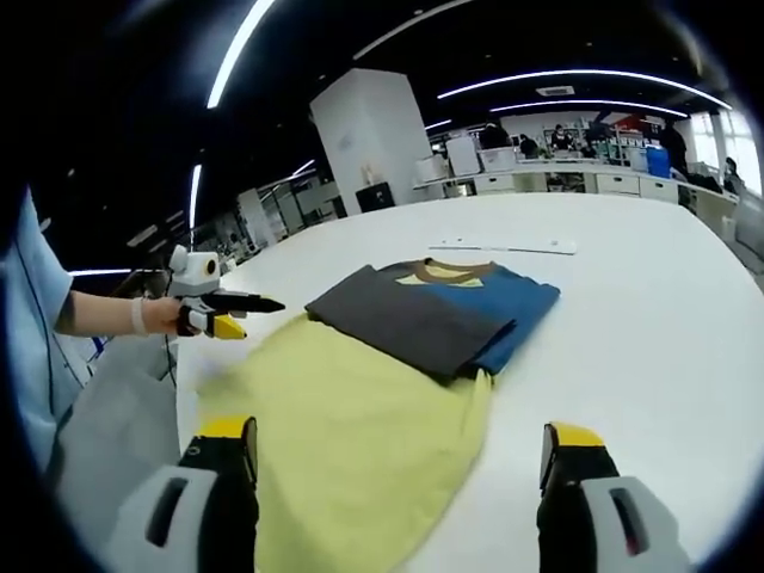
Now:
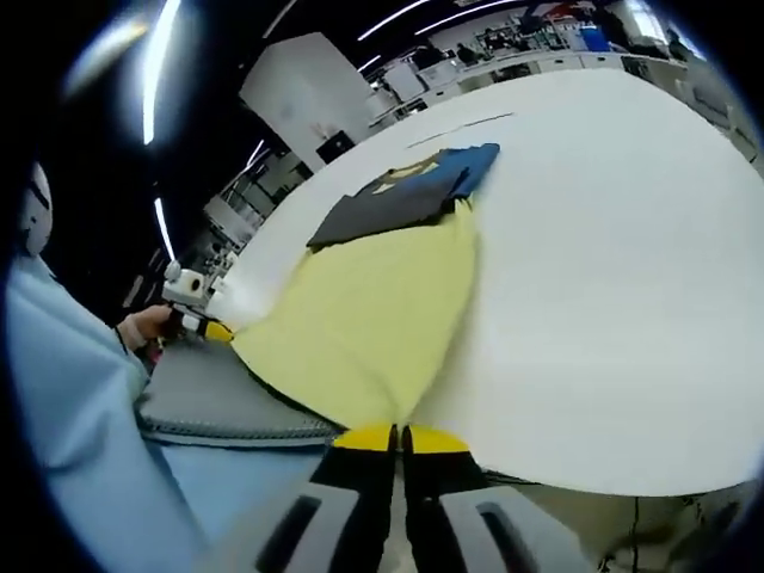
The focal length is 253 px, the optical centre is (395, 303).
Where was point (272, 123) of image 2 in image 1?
[328, 147]
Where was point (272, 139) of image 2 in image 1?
[322, 161]
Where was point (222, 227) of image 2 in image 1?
[247, 221]
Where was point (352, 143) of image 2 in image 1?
[392, 202]
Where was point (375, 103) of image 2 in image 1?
[428, 166]
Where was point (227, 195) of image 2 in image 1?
[264, 193]
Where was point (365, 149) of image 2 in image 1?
[394, 221]
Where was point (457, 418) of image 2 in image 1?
out of view
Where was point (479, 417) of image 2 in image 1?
out of view
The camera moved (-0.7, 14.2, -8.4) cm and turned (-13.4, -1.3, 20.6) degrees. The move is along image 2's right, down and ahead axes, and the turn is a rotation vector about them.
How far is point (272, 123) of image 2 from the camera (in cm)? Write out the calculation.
Match in image 1: (328, 147)
Lens distortion: too large to triangulate
Depth by eye: about 247.9 cm
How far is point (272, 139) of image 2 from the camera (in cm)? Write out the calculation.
Match in image 1: (322, 161)
Lens distortion: too large to triangulate
Depth by eye: about 279.3 cm
